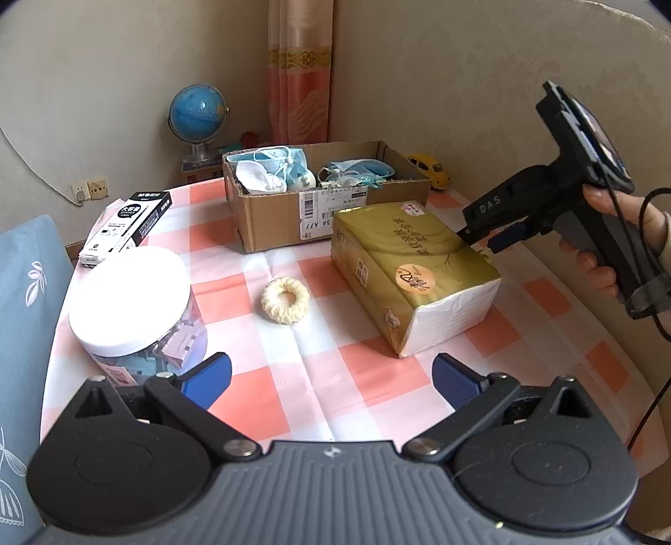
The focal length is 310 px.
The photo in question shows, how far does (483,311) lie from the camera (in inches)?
9.73

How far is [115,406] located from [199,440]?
1.08 inches

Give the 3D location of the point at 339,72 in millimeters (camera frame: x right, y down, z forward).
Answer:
(21, -576, 719)

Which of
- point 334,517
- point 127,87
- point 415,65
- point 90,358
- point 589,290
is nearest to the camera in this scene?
point 334,517

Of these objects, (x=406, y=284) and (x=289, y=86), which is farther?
(x=289, y=86)

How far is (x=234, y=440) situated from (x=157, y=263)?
180mm

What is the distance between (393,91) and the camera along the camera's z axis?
1.814ft

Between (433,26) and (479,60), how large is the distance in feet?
0.428

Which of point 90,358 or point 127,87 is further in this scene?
point 127,87

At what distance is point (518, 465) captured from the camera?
47 mm

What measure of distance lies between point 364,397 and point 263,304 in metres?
0.112

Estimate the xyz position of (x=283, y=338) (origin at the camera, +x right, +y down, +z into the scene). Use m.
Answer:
(-0.038, 0.045, 0.244)

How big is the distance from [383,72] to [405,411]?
0.651 meters

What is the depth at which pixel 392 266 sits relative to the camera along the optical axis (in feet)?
0.735

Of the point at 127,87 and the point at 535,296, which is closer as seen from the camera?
the point at 535,296

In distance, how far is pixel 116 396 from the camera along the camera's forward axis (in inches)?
2.79

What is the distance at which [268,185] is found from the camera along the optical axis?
0.311m

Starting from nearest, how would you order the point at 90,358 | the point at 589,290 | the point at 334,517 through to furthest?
1. the point at 334,517
2. the point at 90,358
3. the point at 589,290

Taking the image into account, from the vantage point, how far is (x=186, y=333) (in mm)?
201

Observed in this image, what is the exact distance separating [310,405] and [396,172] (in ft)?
1.050

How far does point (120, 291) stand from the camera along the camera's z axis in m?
0.179

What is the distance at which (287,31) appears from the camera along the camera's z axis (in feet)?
2.022

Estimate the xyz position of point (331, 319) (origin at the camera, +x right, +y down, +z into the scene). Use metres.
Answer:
(-0.001, 0.031, 0.262)
